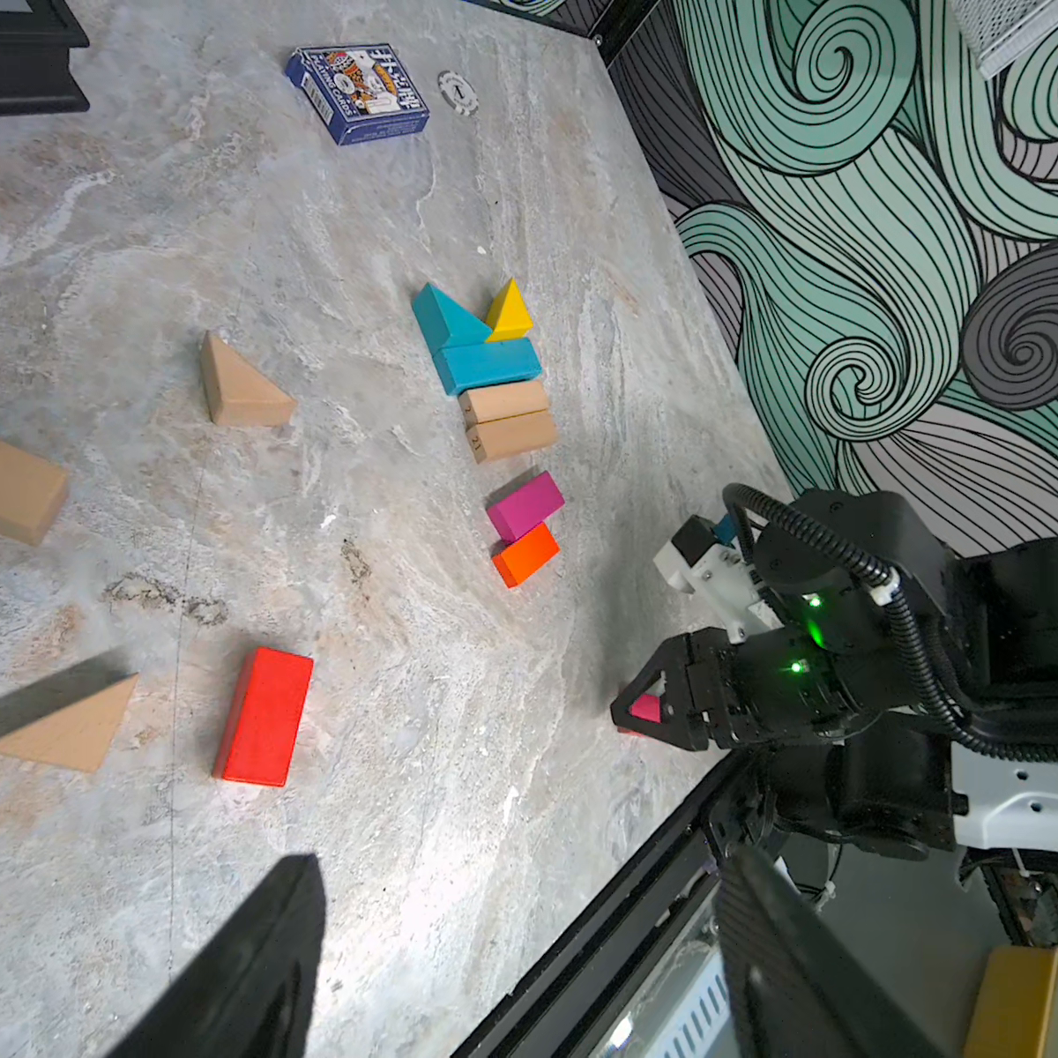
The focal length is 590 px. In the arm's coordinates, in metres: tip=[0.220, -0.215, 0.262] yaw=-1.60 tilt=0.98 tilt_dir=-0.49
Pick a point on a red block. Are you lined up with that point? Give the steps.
Red block: pixel (255, 758)
Going straight down, the gripper lands at: (235, 816)
Gap right in the image: about 0.000 m
Gap up in the image: about 0.024 m
Image right, in the arm's axes = (cos(yaw), sin(yaw)) = (cos(-1.60), sin(-1.60)) = (-0.029, -1.000)
Image up, in the arm's axes = (-sin(yaw), cos(yaw)) = (1.000, -0.029)
Move = gap right * image right + gap up * image up = 0.000 * (-0.029, -1.000) + 0.024 * (1.000, -0.029) = (0.024, -0.001) m
New position = tip + move = (0.220, -0.215) + (0.024, -0.001) = (0.244, -0.216) m
Distance to move = sqrt(0.024^2 + (-0.001)^2) = 0.024 m
Lined up (within 0.02 m)? 0.024 >= 0.02, so no
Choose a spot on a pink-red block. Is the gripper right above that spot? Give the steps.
Pink-red block: pixel (531, 504)
Going straight down, the gripper lands at: (235, 816)
Gap right in the image: about 0.168 m
Gap up in the image: about 0.191 m
Image right, in the arm's axes = (cos(yaw), sin(yaw)) = (cos(-1.60), sin(-1.60)) = (-0.029, -1.000)
Image up, in the arm's axes = (-sin(yaw), cos(yaw)) = (1.000, -0.029)
Move = gap right * image right + gap up * image up = 0.168 * (-0.029, -1.000) + 0.191 * (1.000, -0.029) = (0.186, -0.174) m
New position = tip + move = (0.220, -0.215) + (0.186, -0.174) = (0.406, -0.389) m
Distance to move = sqrt(0.186^2 + (-0.174)^2) = 0.255 m
Lined up (within 0.02 m)? 0.255 >= 0.02, so no
